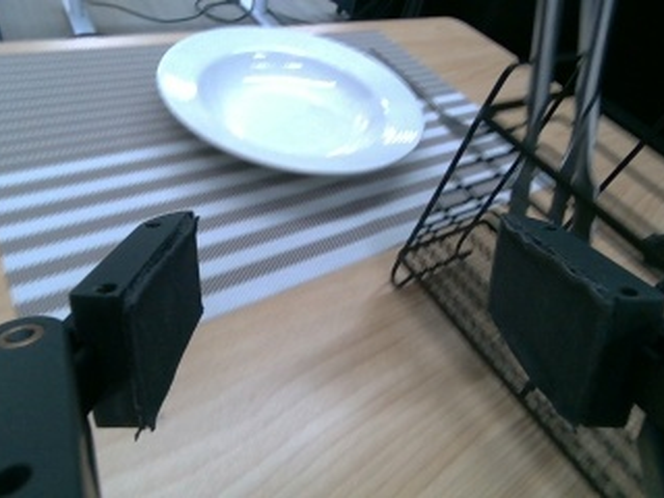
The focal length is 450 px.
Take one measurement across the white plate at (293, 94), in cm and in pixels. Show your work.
Actual size ≈ 20.5 cm
Opposite edges: (157, 67), (421, 133)
Size in the image = √((421 - 157)² + (133 - 67)²) = 272 px
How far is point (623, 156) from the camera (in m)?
0.477
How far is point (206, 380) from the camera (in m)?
0.219
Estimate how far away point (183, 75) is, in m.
0.340
